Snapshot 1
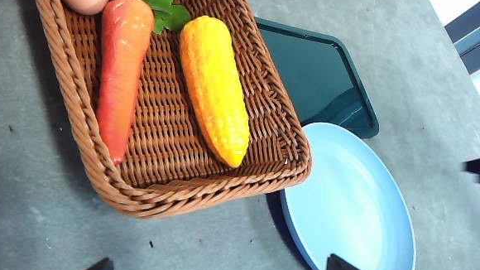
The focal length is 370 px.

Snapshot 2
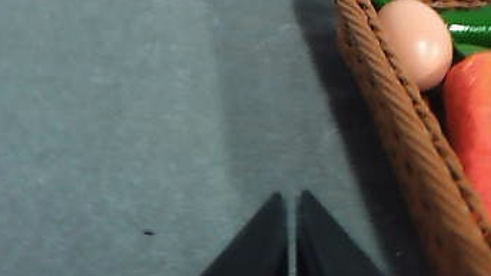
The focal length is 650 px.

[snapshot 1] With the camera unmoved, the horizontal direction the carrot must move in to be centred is right.
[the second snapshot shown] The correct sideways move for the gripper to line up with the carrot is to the right.
